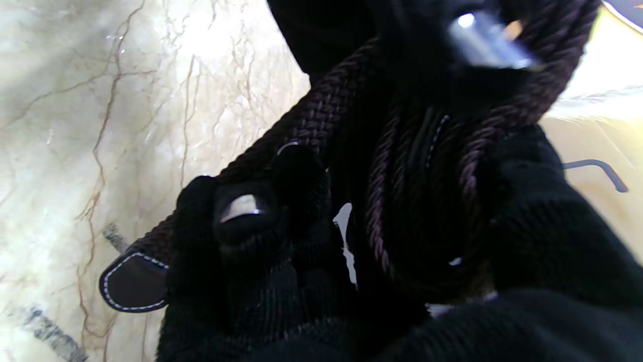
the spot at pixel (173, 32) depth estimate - 0.24 metres.
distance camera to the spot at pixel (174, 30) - 0.24 metres.
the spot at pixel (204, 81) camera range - 0.27 metres.
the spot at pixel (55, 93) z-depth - 0.15 metres.
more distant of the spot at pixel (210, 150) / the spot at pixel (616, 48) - The spot at pixel (616, 48).
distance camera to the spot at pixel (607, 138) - 0.42 metres.
